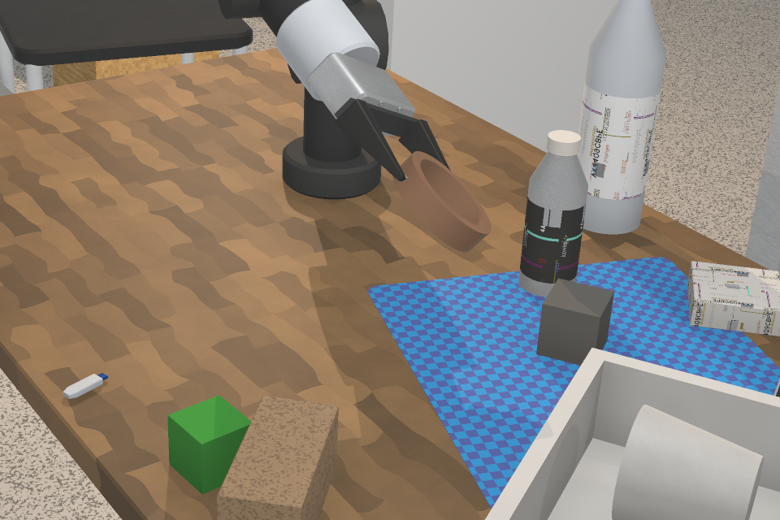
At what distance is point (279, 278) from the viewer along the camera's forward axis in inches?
49.46

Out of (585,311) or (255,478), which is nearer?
(255,478)

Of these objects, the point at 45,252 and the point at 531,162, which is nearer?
the point at 45,252

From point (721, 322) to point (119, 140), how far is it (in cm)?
72.0

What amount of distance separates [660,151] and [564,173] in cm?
211.6

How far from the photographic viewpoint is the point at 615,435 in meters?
1.03

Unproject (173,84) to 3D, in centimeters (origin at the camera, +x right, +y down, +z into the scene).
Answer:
(-27.7, -22.4, 169.5)

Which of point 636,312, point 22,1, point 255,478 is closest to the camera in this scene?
point 255,478

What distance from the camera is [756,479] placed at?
898 millimetres

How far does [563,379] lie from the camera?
44.23 inches

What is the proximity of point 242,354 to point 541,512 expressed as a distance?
326 millimetres

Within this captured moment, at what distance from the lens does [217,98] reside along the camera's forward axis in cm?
166.0

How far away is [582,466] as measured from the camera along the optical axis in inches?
39.75

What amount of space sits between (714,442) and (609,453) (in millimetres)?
129

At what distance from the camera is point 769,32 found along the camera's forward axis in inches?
162.99

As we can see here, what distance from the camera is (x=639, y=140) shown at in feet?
4.36

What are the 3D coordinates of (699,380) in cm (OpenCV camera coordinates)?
(23.2, 9.0, 99.2)
